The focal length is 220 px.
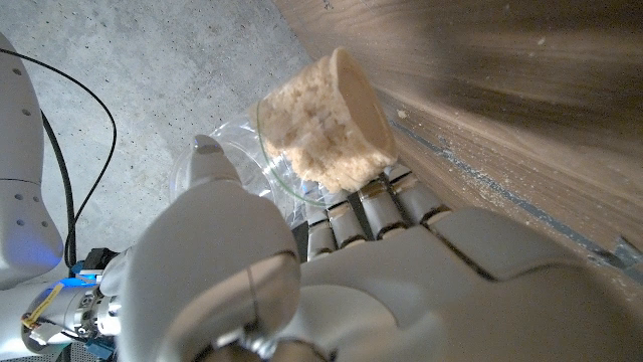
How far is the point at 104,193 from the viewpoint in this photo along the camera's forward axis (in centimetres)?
82.9

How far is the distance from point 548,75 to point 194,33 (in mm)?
826

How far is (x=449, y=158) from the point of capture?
0.293m

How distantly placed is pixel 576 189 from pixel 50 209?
1.311m

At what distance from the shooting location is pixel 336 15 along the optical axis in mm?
307

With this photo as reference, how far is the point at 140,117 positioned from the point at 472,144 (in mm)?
916

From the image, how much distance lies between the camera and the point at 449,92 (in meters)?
0.194

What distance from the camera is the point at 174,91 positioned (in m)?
0.726

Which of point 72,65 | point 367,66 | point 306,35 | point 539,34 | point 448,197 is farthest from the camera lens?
point 72,65

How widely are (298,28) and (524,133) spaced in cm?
59.6

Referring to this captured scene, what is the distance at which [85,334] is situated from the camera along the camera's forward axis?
0.777ft

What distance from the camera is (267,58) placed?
0.749 meters

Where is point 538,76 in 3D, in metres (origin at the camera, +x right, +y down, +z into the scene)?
(0.115, -0.053, 0.116)

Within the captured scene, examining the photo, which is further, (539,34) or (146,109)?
(146,109)

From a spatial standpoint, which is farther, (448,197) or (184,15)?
(184,15)

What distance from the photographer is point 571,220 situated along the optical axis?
16.8cm

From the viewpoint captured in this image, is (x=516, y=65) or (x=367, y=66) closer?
(x=516, y=65)

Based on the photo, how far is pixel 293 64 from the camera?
0.779 meters

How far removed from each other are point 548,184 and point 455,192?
0.693 feet

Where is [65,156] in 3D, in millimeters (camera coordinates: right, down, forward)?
(-832, -94, 742)

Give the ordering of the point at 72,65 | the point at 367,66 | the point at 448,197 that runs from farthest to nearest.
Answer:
the point at 72,65 > the point at 448,197 > the point at 367,66

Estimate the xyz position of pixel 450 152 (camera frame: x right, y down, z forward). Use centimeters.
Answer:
(16.6, -3.9, 27.7)
